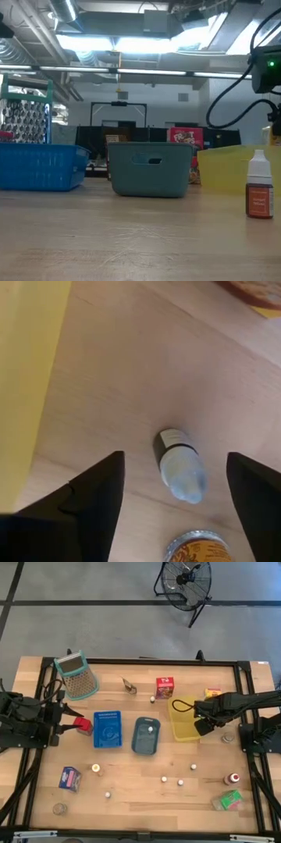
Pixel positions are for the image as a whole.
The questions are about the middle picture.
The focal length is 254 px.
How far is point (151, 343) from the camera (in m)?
0.12
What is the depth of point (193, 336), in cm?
12.1
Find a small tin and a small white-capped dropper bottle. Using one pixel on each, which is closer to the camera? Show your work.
Small tin: pixel (199, 545), depth ~ 13.9 cm
Small white-capped dropper bottle: pixel (181, 467), depth ~ 9.5 cm
Depths: 9.5 < 13.9
Closer: small white-capped dropper bottle
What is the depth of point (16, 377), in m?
0.12
